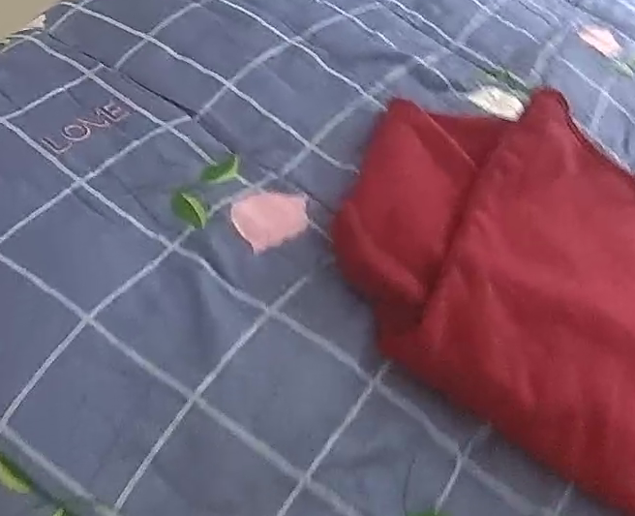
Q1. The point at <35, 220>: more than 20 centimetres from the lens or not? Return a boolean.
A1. true

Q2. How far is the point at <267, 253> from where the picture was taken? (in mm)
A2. The camera is 422 millimetres from the point at <267, 253>.

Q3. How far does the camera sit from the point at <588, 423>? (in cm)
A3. Close to 40.3 centimetres.

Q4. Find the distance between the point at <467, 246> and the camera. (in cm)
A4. I'd estimate 43.0 centimetres.

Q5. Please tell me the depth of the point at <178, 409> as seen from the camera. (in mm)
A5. 352 millimetres.

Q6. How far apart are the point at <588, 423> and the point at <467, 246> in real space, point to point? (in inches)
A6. Best guess: 5.0 inches.

